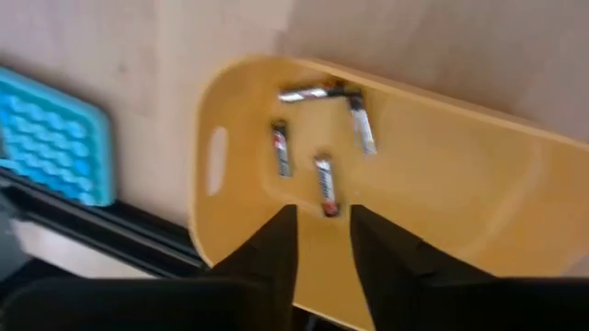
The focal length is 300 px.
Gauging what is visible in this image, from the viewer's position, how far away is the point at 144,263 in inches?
12.83

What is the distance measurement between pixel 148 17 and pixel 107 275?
1.054 ft

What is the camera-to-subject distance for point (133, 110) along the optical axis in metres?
0.25

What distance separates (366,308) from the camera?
0.633ft

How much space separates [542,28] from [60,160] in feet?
1.19

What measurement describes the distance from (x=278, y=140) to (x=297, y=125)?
18mm

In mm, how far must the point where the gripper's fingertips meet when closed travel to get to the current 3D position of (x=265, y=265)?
49

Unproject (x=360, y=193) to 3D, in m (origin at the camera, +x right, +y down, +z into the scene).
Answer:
(0.048, 0.019, 0.224)

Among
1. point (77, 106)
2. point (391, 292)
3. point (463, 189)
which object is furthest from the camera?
point (77, 106)

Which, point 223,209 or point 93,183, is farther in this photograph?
point 93,183

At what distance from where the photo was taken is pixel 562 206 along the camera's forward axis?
173 mm

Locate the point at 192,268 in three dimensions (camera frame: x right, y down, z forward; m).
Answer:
(-0.108, 0.103, 0.307)

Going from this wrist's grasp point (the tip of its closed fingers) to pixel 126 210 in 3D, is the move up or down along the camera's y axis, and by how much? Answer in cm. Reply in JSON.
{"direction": "down", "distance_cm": 2.3}

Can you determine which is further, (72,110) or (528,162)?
(72,110)

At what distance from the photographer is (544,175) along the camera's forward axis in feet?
0.59

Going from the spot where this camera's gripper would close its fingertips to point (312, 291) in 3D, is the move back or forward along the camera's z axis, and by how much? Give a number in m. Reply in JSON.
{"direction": "forward", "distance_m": 0.087}

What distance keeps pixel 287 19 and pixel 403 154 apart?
0.12 m

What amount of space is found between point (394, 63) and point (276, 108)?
82mm

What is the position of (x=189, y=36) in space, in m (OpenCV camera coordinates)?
(-0.074, -0.091, 0.203)

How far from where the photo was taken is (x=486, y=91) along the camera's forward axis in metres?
0.17

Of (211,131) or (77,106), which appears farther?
(77,106)

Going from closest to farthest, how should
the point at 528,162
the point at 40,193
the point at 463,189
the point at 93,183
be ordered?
the point at 528,162
the point at 463,189
the point at 93,183
the point at 40,193

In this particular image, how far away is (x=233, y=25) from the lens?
0.628 feet

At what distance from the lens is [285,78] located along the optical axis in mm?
198

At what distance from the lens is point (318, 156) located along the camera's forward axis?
21.8cm

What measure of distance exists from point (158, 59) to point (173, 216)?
0.15m

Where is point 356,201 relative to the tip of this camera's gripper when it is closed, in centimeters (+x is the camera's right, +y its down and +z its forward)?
(3.5, 0.6, 11.8)
